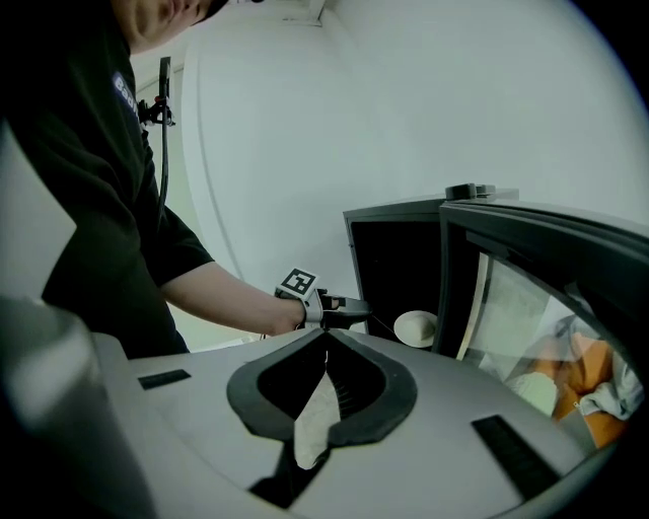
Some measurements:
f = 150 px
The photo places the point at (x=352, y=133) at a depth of 28.0 in.
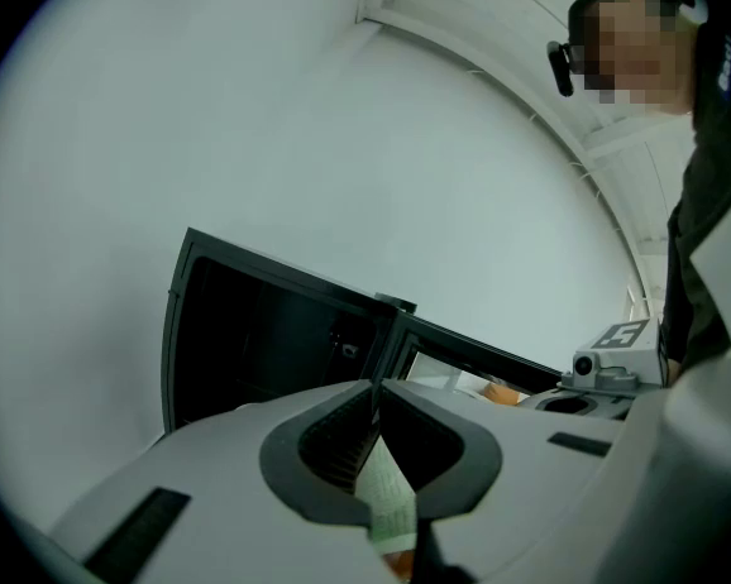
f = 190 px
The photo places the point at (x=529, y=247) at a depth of 34.3 in.
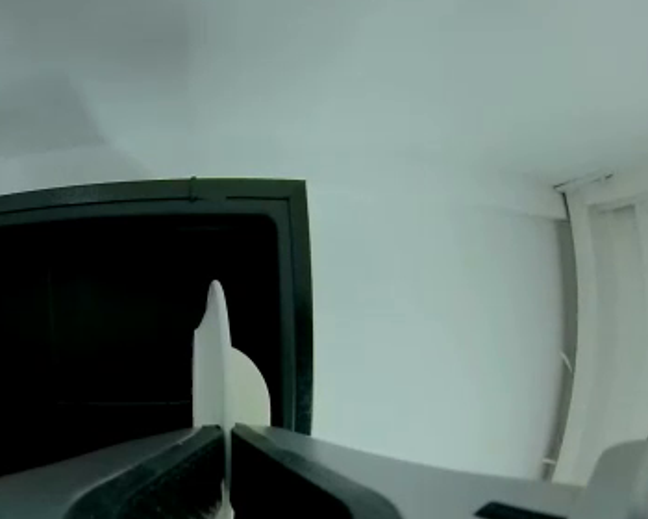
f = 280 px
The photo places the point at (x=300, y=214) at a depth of 10.8 in.
